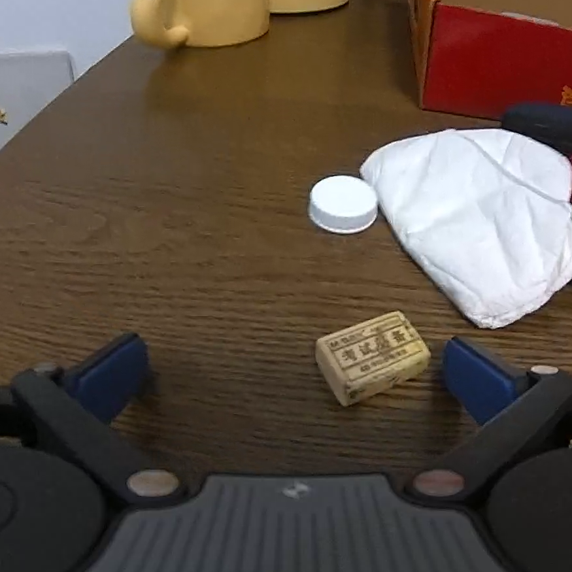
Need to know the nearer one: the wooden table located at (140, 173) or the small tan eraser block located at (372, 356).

Should be the small tan eraser block.

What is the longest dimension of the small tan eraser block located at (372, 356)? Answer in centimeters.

Around 3.5 cm long.

